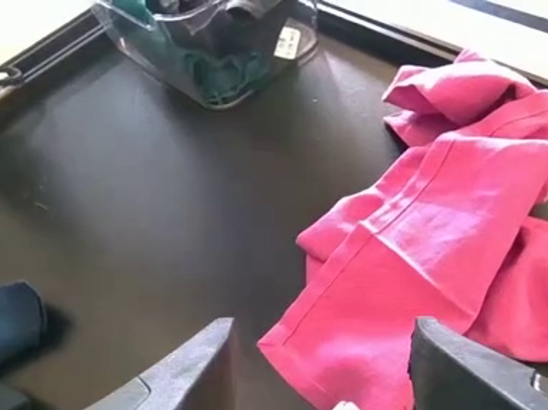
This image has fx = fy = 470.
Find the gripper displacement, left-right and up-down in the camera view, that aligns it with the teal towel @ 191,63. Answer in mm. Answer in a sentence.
For the TCP to aim directly at the teal towel @ 191,63, the required in-plane correction is 98 millimeters left and 73 millimeters up.
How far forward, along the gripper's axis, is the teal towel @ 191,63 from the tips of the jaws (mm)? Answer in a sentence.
The remaining forward travel before the fingers are even with the teal towel @ 191,63 is 376 millimeters.
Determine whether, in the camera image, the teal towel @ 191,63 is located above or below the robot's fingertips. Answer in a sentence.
In the camera image, the teal towel @ 191,63 is above the robot's fingertips.
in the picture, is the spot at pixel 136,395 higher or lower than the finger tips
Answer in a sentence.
In the picture, the spot at pixel 136,395 appears lower than the finger tips.
